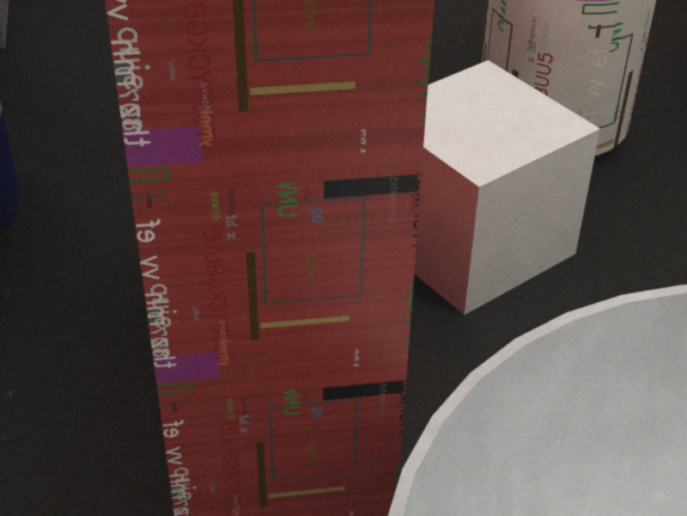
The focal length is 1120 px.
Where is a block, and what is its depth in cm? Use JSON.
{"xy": [498, 185], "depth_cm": 37.4}
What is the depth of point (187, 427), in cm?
25.9
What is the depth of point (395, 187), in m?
0.222
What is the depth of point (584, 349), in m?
0.294
